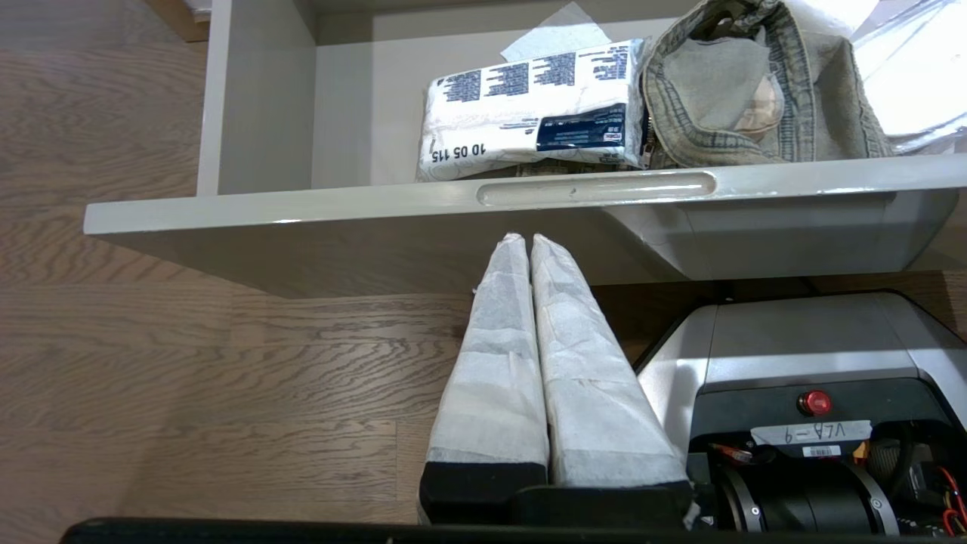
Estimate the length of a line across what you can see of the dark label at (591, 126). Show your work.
True size ≈ 6.8 cm
Edge pixels: (539, 130), (623, 124)
Apparent size = √((623 - 539)² + (130 - 124)²) = 84 px
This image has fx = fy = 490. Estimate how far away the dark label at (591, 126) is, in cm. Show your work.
Distance from the camera = focal length × true size / apparent size = 490 × 6.8 / 84 = 39.7 cm
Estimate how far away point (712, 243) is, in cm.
32.5
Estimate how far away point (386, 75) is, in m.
0.517
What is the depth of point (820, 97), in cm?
42.8
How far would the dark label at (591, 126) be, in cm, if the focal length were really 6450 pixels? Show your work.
Distance from the camera = focal length × true size / apparent size = 6450 × 6.8 / 84 = 522.1 cm
